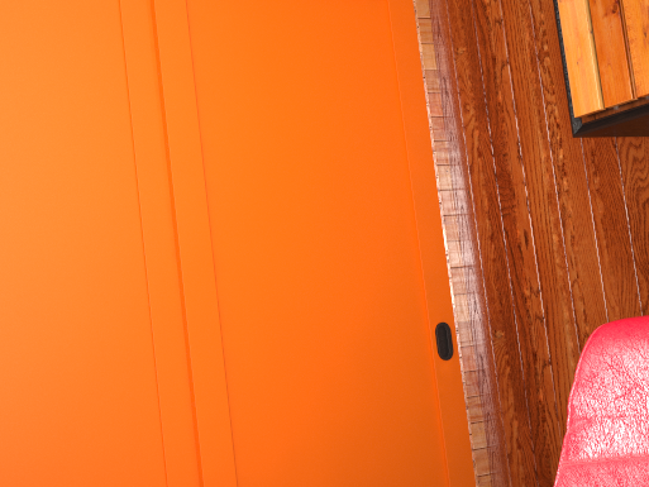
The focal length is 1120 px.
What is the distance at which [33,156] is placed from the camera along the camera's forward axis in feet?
9.23

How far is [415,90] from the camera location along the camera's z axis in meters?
3.41

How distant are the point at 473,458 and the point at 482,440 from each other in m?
0.06

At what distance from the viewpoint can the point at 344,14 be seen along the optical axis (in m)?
3.33

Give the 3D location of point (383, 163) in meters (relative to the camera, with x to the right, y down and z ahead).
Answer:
(0.18, -0.24, 3.33)

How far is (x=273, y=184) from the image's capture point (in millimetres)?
3127

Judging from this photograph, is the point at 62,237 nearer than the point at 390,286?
Yes

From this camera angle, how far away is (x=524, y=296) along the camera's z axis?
3181 mm

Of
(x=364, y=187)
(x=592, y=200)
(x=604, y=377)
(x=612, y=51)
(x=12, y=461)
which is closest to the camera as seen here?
(x=604, y=377)

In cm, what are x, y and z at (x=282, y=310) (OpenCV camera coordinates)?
(-12, 18, 309)

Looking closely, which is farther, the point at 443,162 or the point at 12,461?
the point at 443,162

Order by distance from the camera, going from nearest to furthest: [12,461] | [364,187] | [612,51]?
[612,51] → [12,461] → [364,187]

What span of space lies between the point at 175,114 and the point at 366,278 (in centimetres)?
73

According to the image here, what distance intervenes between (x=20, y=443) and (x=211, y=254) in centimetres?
69

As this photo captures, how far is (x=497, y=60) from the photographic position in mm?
3215

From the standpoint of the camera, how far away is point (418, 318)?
3316 millimetres

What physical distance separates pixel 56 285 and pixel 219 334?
0.45 metres

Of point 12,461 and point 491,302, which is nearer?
point 12,461

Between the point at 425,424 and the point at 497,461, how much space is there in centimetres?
25

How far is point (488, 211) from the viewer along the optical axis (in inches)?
130

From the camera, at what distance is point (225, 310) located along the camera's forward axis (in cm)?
300

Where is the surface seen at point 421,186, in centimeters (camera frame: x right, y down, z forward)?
(29, -17, 337)

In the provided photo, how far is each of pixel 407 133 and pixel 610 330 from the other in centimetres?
210
